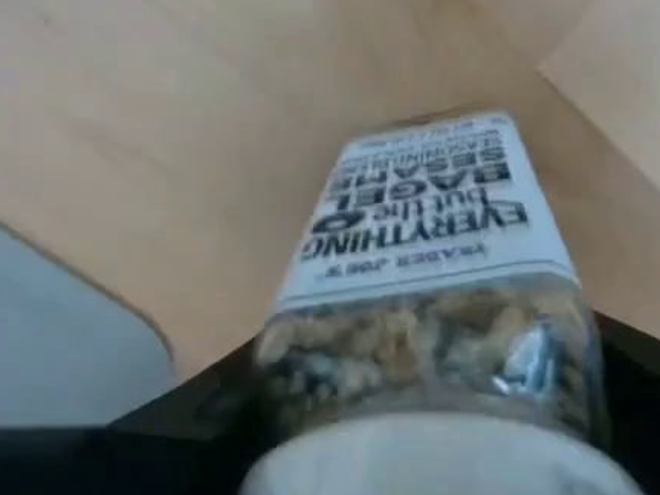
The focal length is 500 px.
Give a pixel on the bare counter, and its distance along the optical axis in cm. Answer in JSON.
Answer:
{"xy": [127, 109], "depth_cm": 14.4}

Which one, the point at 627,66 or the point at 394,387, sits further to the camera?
the point at 627,66

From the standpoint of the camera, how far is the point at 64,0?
13.2 centimetres

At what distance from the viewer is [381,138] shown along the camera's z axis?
122mm

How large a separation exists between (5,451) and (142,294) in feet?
0.49

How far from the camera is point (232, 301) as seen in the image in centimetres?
17.4

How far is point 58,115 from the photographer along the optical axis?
150 millimetres

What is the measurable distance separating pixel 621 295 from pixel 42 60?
17.7cm

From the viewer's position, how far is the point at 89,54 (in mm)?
138

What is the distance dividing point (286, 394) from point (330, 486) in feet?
0.05

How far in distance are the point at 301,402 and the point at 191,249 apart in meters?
0.11

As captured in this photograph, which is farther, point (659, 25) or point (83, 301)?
point (83, 301)

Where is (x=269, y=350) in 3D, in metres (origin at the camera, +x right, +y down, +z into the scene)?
(-0.008, 0.015, 0.072)

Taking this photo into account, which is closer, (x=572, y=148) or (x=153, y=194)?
(x=572, y=148)

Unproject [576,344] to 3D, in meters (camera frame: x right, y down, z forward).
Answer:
(0.034, 0.013, 0.064)

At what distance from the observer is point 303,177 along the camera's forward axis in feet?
0.47

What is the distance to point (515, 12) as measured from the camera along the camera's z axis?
4.33 inches

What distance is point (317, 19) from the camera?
4.75 inches
